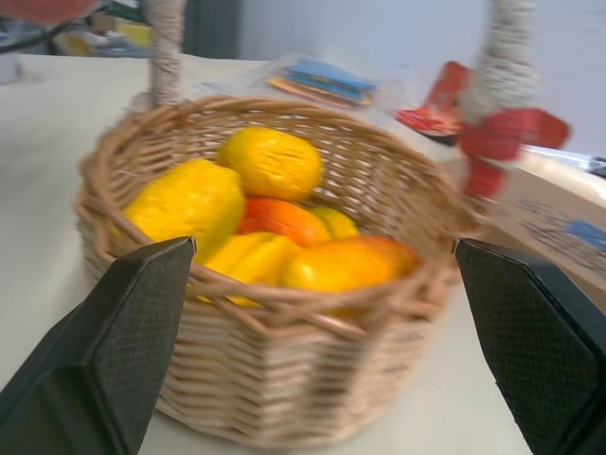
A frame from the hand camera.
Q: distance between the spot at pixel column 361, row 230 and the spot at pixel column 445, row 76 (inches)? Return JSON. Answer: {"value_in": 23.3}
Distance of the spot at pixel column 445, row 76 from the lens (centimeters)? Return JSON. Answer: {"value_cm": 74.6}
